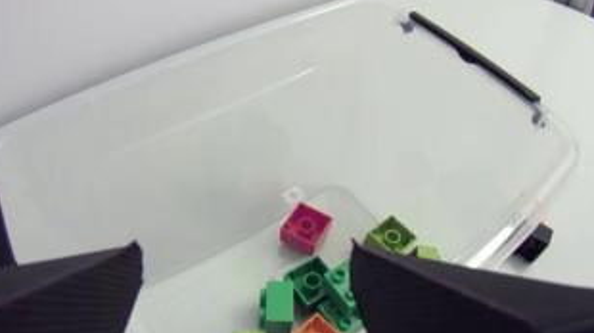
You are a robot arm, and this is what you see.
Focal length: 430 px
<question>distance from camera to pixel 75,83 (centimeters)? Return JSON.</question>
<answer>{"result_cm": 48.2}</answer>
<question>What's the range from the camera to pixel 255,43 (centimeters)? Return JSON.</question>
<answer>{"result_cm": 25.7}</answer>
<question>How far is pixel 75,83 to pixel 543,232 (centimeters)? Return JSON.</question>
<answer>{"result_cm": 54.0}</answer>
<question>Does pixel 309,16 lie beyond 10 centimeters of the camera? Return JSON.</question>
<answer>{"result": true}</answer>
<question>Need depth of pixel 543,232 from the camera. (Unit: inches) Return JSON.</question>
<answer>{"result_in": 13.5}</answer>
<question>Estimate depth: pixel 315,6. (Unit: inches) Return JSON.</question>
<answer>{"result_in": 25.8}</answer>
